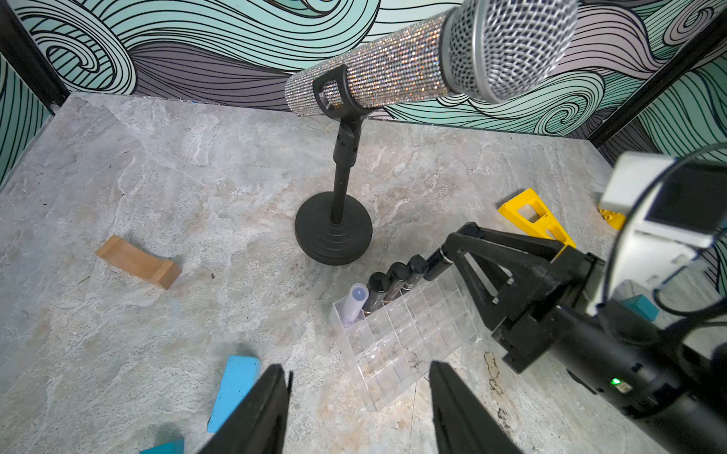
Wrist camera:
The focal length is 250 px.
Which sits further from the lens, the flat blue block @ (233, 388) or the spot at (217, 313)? Looks like the spot at (217, 313).
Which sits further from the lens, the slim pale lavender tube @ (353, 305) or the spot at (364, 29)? Looks like the spot at (364, 29).
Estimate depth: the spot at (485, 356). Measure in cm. 32.3 centimetres or so.
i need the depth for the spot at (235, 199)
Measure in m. Roughly 0.370 metres.
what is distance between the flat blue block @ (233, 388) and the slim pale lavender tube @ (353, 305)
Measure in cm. It comes to 12.8 centimetres.
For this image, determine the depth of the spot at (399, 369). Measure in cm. The camera is 28.7 centimetres from the spot at (399, 369).
